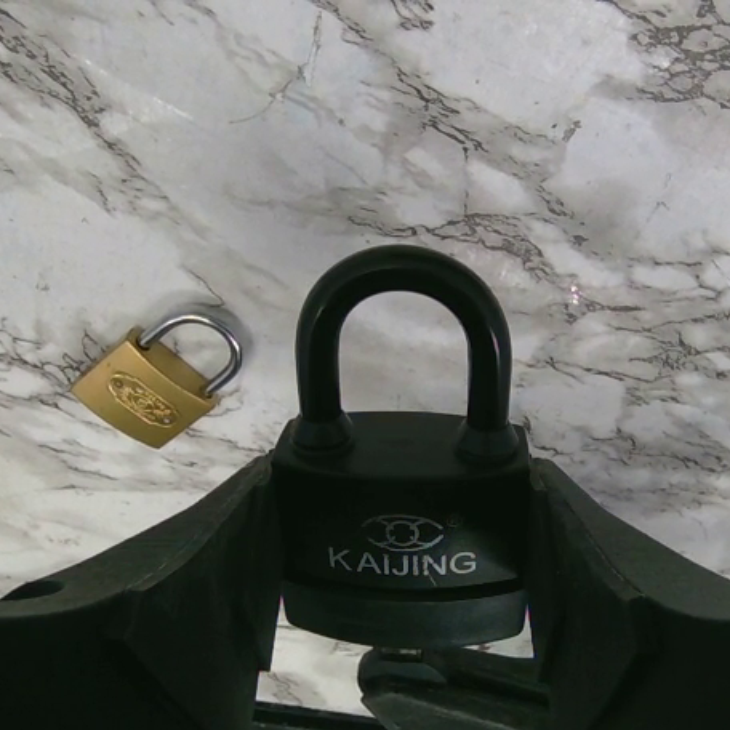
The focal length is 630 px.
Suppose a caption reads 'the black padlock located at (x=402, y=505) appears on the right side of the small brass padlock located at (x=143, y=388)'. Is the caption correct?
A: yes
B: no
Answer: A
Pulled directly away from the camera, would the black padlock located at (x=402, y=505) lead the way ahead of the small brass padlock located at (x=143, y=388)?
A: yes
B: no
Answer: B
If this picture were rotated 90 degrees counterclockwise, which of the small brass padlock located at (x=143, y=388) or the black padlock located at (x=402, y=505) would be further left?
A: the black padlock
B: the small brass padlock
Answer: B
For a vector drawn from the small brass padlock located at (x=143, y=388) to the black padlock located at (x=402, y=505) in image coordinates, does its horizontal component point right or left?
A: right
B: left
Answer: A
